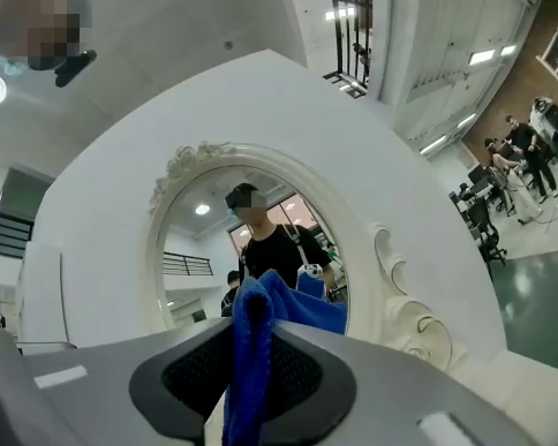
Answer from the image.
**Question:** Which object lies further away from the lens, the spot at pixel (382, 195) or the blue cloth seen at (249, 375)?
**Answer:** The spot at pixel (382, 195).

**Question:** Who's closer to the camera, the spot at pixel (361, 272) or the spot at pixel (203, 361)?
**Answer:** The spot at pixel (203, 361).

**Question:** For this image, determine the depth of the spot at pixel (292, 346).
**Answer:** Around 6.6 cm.

